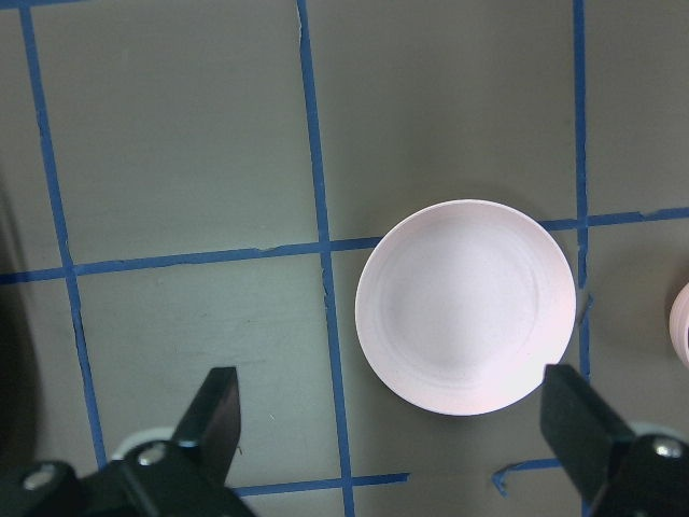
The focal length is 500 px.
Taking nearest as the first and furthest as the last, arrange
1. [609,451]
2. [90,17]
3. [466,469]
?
1. [609,451]
2. [90,17]
3. [466,469]

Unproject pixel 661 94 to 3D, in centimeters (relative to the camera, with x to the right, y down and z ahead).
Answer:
(27.6, -14.5, 44.9)

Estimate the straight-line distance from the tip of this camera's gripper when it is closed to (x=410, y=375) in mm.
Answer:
323

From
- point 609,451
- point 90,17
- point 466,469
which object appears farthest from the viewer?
point 466,469

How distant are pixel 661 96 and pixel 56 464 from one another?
0.518 metres

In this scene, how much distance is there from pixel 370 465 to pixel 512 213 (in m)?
0.279

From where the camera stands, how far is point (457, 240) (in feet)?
1.514

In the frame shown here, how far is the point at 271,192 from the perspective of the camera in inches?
17.97

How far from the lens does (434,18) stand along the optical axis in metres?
0.436

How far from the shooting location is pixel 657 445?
102mm

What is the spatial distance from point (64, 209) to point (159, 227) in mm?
87

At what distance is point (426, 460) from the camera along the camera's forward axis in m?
0.497

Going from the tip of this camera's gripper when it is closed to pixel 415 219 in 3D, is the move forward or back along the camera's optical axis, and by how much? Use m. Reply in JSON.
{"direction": "forward", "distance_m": 0.276}

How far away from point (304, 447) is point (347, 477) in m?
0.053

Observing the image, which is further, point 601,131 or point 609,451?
point 601,131

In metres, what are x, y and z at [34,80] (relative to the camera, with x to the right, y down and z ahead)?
(-0.278, -0.154, 0.438)

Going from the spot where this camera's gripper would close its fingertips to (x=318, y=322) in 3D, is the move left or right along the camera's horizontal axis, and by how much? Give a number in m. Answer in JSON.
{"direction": "left", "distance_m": 0.045}

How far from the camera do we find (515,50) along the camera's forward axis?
1.447 feet

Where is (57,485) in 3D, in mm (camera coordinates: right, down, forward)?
(-54, 42, 92)

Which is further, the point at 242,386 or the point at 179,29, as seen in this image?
the point at 242,386

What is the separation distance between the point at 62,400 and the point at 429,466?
0.361 meters

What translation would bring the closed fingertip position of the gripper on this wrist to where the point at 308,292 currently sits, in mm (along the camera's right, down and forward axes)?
(-53, -5, 312)

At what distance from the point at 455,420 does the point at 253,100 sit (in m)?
0.355

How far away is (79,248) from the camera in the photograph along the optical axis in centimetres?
46.1

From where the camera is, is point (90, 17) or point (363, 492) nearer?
point (90, 17)

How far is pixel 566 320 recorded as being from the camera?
1.486 feet

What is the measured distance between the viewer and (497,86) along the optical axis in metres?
0.445
